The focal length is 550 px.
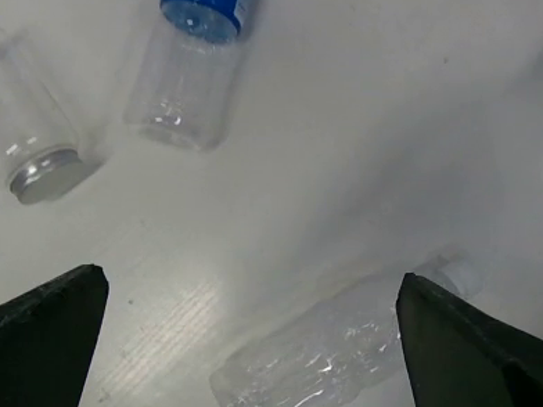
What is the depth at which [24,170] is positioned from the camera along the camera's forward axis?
14.61 inches

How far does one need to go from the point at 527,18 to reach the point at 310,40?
0.178 meters

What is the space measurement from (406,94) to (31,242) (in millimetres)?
317

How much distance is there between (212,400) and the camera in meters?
0.408

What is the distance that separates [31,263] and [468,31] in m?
0.393

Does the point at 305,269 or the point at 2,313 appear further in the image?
the point at 305,269

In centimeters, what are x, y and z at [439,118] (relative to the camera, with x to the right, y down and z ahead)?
(13.4, -6.8, 43.4)

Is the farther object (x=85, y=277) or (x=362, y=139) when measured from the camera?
(x=362, y=139)

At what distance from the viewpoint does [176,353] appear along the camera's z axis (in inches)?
16.21

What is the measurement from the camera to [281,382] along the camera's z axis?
41.0 centimetres

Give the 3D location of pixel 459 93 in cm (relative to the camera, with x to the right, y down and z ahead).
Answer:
(15.0, -8.8, 43.7)

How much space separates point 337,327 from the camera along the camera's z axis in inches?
16.34

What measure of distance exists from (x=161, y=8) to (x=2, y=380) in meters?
0.354

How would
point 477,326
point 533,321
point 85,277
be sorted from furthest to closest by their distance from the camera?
point 533,321 > point 85,277 > point 477,326

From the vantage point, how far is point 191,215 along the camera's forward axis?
1.390 feet

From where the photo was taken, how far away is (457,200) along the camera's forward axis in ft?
1.402

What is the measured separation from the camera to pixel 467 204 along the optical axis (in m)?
0.427

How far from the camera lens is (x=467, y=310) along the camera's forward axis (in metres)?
0.112

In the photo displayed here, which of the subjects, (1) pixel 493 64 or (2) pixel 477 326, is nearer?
(2) pixel 477 326

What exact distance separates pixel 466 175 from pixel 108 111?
11.30 inches

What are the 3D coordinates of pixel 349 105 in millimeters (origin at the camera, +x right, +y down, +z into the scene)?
(62, -77, 434)

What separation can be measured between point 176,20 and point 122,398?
0.289m

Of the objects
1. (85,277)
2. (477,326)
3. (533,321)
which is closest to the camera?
(477,326)
